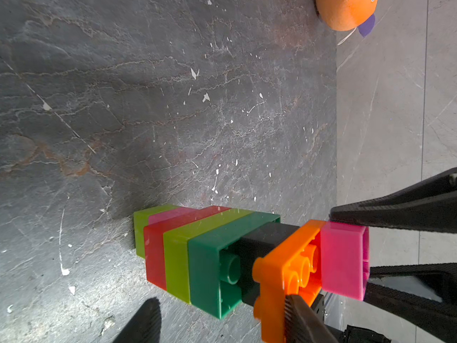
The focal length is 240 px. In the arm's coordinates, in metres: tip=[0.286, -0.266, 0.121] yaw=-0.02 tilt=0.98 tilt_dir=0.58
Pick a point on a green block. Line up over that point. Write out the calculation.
Green block: pixel (212, 261)
Going straight down, the gripper lands at: (99, 259)
Gap right in the image ≈ 0.006 m
Gap up in the image ≈ 0.016 m
Image right, in the arm's axes = (cos(yaw), sin(yaw)) = (cos(-0.02), sin(-0.02)) = (1.000, -0.020)
Image up, in the arm's axes = (-sin(yaw), cos(yaw)) = (0.020, 1.000)
Move = gap right × image right + gap up × image up = 0.006 × (1.000, -0.020) + 0.016 × (0.020, 1.000) = (0.006, 0.016) m
Goal = tip + move = (0.286, -0.266) + (0.006, 0.016) = (0.292, -0.250) m
Length of the move = √(0.006² + 0.016²) = 0.017 m
Lined up before moving (within 0.02 m)? 0.017 < 0.02, so yes
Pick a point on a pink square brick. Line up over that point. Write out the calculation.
Pink square brick: pixel (345, 240)
Going straight down, the gripper lands at: (99, 259)
Gap right in the image ≈ 0.052 m
Gap up in the image ≈ 0.023 m
Image right, in the arm's axes = (cos(yaw), sin(yaw)) = (cos(-0.02), sin(-0.02)) = (1.000, -0.020)
Image up, in the arm's axes = (-sin(yaw), cos(yaw)) = (0.020, 1.000)
Move = gap right × image right + gap up × image up = 0.052 × (1.000, -0.020) + 0.023 × (0.020, 1.000) = (0.052, 0.022) m
Goal = tip + move = (0.286, -0.266) + (0.052, 0.022) = (0.338, -0.244) m
Length of the move = √(0.052² + 0.022²) = 0.056 m
Lined up before moving (within 0.02 m)? 0.056 ≥ 0.02, so no
